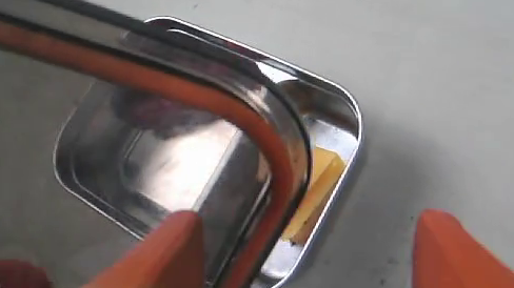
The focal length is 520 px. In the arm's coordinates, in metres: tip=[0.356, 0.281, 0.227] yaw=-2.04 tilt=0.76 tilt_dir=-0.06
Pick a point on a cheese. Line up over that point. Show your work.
Cheese: at (327, 163)
Going straight down, the gripper lands at: (440, 274)
Error right in the image ≈ -0.066 m
Error up in the image ≈ 0.070 m
Image right, in the arm's axes = (cos(yaw), sin(yaw)) = (cos(-2.04), sin(-2.04)) = (-0.452, -0.892)
Image up, in the arm's axes = (-sin(yaw), cos(yaw)) = (0.892, -0.452)
Move = error right · image right + error up · image up = -0.066 · (-0.452, -0.892) + 0.070 · (0.892, -0.452) = (0.092, 0.027) m
Goal = tip + move = (0.356, 0.281) + (0.092, 0.027) = (0.448, 0.308) m
Length of the move = √(0.092² + 0.027²) = 0.096 m
Lined up before moving (within 0.02 m)? 0.096 ≥ 0.02, so no
